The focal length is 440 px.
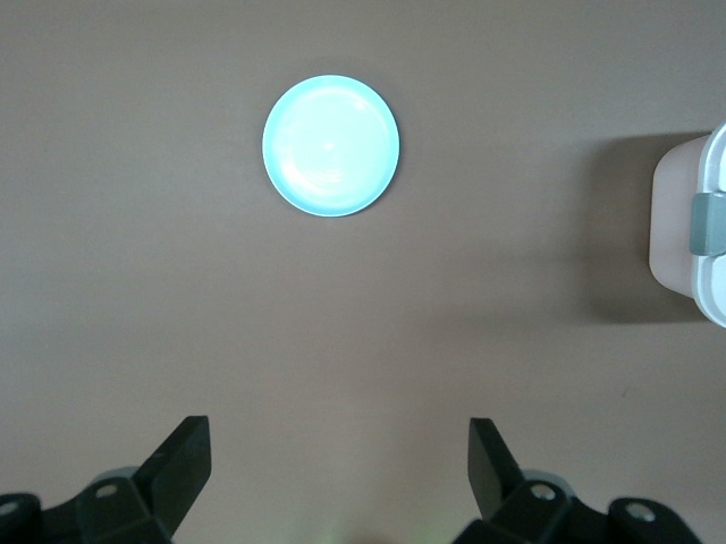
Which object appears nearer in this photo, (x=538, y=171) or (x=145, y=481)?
(x=145, y=481)

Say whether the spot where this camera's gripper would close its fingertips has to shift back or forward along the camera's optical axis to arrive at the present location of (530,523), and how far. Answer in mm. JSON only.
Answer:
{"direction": "back", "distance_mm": 71}

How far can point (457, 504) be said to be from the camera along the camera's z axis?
0.677m

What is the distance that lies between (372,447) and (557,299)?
35.0cm

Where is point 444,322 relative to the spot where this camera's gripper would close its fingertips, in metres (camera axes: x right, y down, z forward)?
(0.122, 0.004, 0.470)

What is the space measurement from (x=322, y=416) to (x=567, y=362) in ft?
1.215

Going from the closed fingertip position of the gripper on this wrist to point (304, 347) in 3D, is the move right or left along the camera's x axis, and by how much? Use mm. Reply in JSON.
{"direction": "left", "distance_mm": 82}

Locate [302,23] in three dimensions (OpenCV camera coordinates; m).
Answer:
(-0.086, -0.340, 0.585)

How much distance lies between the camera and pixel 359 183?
607 millimetres

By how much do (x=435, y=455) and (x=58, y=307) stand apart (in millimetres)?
618

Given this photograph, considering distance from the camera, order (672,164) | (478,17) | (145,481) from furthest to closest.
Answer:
(478,17) → (672,164) → (145,481)

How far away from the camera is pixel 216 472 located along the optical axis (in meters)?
0.694

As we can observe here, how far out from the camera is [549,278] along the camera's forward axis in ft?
2.021

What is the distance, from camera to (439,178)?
60.4 cm

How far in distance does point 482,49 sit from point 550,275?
0.320 m

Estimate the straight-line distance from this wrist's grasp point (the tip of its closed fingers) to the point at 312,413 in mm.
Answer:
530

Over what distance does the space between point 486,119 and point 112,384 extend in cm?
68.1

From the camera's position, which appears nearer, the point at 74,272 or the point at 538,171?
the point at 538,171

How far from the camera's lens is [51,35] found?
0.606 meters

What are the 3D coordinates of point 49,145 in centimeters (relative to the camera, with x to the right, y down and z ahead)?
(-45.8, -19.0, 62.9)

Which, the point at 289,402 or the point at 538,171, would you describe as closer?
the point at 538,171

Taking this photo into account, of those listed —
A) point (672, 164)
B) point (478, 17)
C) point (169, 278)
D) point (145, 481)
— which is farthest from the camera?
point (169, 278)

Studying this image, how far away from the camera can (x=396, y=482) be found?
678 millimetres

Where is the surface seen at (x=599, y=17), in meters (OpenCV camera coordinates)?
(0.300, -0.334, 0.561)

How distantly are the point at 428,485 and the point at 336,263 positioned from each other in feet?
1.218

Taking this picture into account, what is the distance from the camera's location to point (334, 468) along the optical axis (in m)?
0.681

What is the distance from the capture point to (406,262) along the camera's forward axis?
2.050 feet
